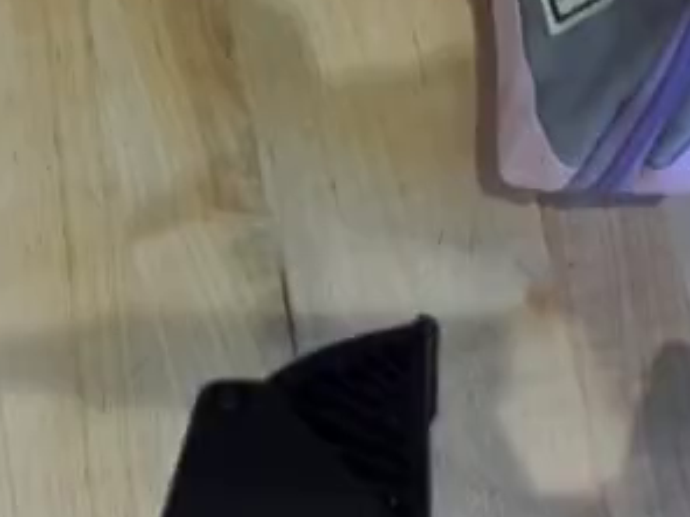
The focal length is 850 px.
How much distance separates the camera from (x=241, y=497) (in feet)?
0.412

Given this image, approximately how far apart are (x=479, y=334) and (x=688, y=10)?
0.123 m

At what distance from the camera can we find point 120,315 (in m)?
0.282

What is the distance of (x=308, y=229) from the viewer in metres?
0.288

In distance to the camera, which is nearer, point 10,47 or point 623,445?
point 623,445

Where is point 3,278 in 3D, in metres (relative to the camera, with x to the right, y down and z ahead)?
(-0.107, 0.007, 0.284)

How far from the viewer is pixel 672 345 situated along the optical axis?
11.08 inches

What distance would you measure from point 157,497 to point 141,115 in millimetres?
125

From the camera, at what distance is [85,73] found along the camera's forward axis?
11.74 inches

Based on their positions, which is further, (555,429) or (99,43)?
(99,43)

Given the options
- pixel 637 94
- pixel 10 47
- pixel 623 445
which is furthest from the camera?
pixel 10 47

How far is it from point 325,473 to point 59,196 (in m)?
0.191

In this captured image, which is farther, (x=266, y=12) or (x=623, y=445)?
(x=266, y=12)

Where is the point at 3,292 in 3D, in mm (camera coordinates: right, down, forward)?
(-107, 11, 283)

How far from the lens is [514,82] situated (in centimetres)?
25.4

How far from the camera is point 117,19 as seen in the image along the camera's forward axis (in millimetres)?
302

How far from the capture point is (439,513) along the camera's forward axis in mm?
269

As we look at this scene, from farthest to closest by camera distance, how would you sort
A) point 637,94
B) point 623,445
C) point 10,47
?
point 10,47 > point 623,445 > point 637,94

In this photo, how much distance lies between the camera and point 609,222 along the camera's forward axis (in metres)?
0.290

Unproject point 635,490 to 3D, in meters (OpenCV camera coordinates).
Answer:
(0.097, 0.077, 0.271)

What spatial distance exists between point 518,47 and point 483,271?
7.5 cm

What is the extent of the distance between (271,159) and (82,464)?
11.5 centimetres

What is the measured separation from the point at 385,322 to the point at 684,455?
11.1cm
